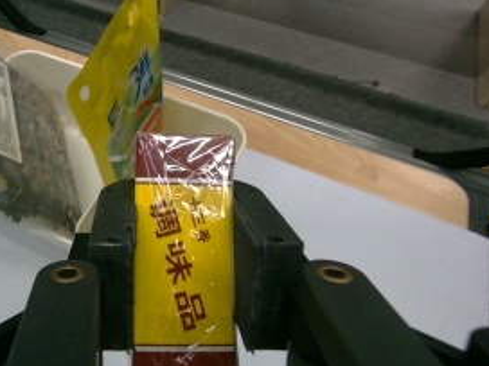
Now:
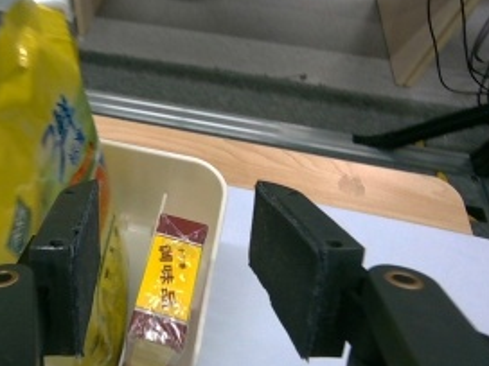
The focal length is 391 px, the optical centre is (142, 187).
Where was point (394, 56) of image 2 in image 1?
[482, 75]
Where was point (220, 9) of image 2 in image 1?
[303, 5]
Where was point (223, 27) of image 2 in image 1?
[303, 23]
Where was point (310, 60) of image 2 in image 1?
[386, 67]
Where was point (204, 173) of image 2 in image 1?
[232, 128]
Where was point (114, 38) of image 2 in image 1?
[192, 21]
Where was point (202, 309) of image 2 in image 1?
hidden
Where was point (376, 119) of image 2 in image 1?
[444, 137]
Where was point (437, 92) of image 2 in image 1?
out of view
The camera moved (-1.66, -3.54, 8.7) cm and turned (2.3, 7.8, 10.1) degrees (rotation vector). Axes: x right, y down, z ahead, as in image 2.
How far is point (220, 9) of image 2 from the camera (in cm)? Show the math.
In image 1: (303, 5)
Lens distortion: small
Corrected for the turn = (303, 5) rotated by (-2.3, -7.8, -10.1) degrees = (211, 11)
Parallax in x = 211 - 220 = -9 px, too small to triangulate
Estimated depth: about 156.4 cm
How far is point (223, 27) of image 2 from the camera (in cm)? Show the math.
In image 1: (303, 23)
Lens distortion: small
Corrected for the turn = (303, 23) rotated by (-2.3, -7.8, -10.1) degrees = (214, 28)
Parallax in x = 214 - 223 = -9 px, too small to triangulate
Estimated depth: about 149.9 cm
